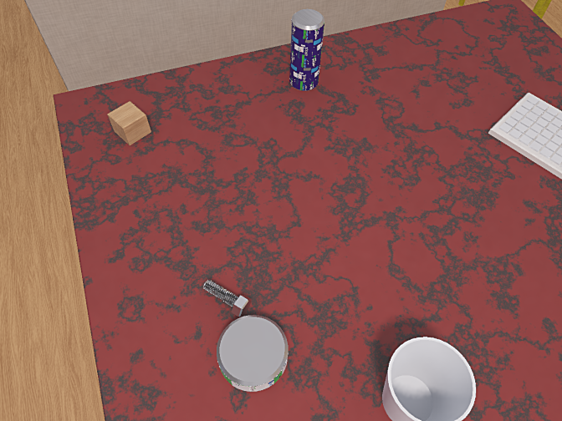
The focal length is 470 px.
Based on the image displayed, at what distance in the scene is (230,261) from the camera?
2.158ft

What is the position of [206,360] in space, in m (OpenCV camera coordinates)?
(-0.092, 0.185, 0.583)

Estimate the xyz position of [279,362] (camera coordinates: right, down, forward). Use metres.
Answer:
(-0.001, 0.178, 0.548)

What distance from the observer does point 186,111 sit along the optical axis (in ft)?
2.674

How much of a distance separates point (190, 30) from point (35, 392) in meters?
1.084

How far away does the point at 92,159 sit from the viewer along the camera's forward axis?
2.475 ft

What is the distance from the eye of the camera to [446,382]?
20.67 inches

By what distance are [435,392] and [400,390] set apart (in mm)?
41

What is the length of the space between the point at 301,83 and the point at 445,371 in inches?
20.85

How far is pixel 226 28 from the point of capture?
1105 mm

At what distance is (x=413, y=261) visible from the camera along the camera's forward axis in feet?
2.169

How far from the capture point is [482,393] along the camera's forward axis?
1.851ft

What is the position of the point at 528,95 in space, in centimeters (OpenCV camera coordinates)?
(44.6, -20.7, 83.1)

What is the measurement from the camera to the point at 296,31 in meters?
0.748

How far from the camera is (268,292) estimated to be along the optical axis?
24.92 inches
